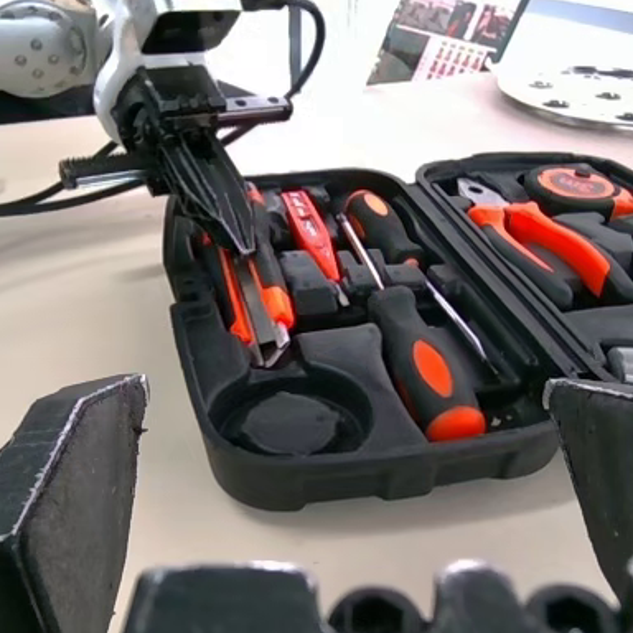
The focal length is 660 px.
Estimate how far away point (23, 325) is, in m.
0.323
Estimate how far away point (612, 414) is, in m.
0.085
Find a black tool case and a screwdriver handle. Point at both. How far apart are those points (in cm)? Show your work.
Black tool case: pixel (315, 429), depth ≈ 24.3 cm
Screwdriver handle: pixel (432, 381), depth ≈ 25.1 cm
Offset in the image plane ≈ 4.8 cm
Depth offset = 25.1 − 24.3 = 0.8 cm
Straight-line distance = √(offset in the image plane² + depth offset²) = √(4.8² + 0.8²) = 4.9 cm
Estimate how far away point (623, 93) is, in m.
0.650
